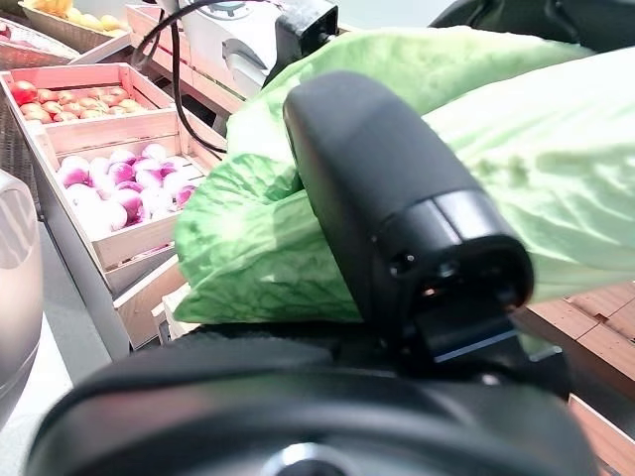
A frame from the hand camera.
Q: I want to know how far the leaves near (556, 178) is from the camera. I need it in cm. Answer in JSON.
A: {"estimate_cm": 8.3}
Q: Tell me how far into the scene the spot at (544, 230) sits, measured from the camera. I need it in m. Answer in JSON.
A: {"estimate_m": 0.083}
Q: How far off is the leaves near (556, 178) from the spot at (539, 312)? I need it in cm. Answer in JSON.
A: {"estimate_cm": 47.5}
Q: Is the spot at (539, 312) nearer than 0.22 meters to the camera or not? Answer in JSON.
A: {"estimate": false}
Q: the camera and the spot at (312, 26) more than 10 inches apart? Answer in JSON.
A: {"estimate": false}
